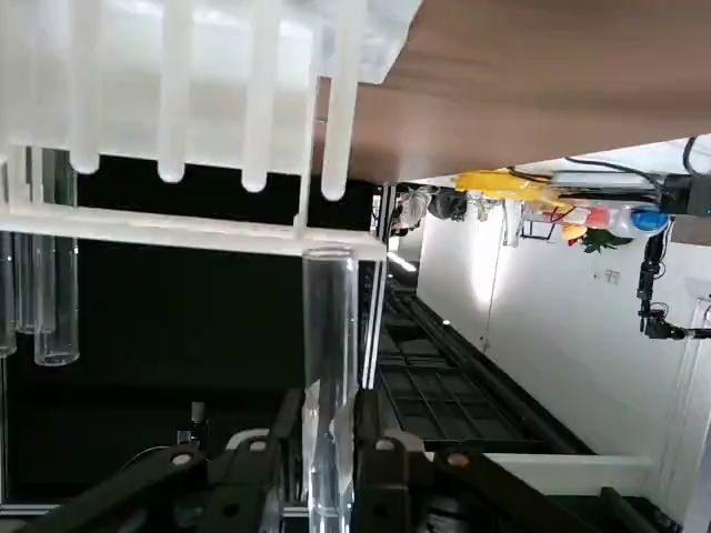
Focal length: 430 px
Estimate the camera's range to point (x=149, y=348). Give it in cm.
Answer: around 138.0 cm
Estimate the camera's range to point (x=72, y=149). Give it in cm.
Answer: around 14.1 cm
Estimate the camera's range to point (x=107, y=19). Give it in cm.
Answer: around 16.2 cm
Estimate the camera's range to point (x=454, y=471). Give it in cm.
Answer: around 9.8 cm
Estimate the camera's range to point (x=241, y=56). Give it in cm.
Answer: around 17.4 cm
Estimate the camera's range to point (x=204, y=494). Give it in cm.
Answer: around 8.3 cm
